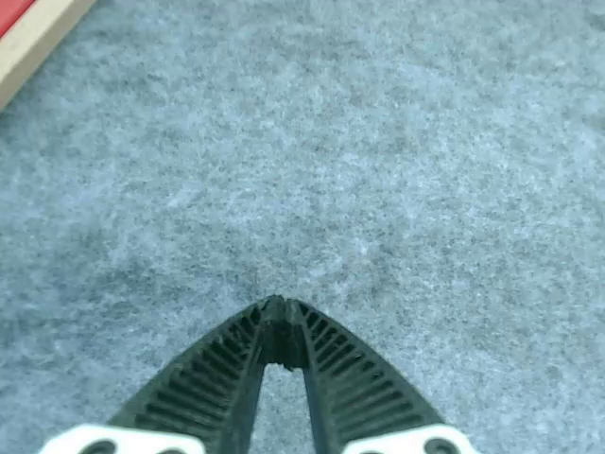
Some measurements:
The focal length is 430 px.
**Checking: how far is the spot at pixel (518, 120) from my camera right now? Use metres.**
0.182 metres

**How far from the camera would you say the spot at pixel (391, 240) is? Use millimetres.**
157 millimetres

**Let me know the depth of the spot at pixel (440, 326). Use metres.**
0.153 metres

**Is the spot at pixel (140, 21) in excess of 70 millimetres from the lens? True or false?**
true

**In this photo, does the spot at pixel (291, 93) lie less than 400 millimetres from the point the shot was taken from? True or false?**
true

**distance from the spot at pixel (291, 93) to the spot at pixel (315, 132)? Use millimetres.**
18 millimetres

